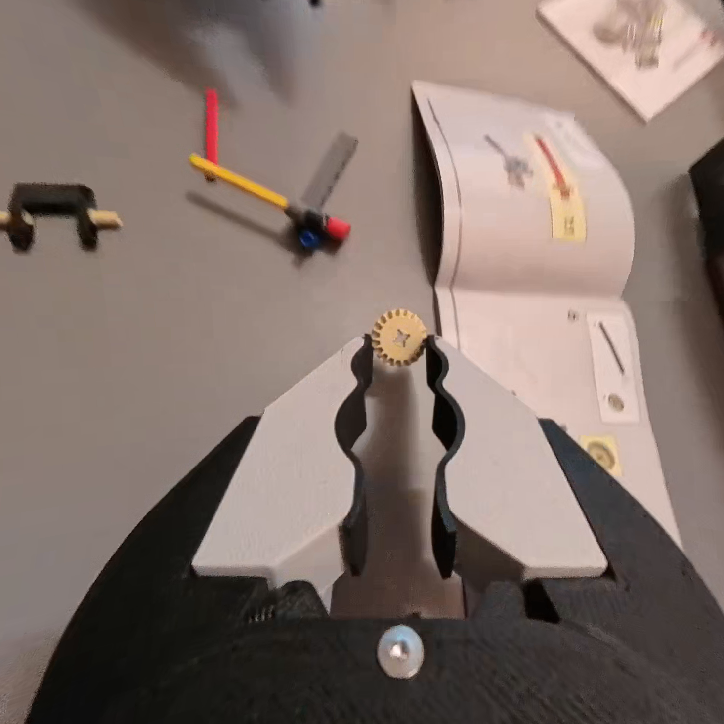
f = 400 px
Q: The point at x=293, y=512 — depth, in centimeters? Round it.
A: About 7 cm.
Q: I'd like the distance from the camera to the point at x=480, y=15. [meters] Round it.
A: About 0.25 m.
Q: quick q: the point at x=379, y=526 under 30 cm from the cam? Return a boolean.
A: True
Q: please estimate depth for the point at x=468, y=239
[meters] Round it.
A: About 0.18 m.
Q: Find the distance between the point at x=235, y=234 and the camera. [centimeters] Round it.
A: About 18 cm.
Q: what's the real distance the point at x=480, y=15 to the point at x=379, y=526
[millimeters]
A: About 306 mm.
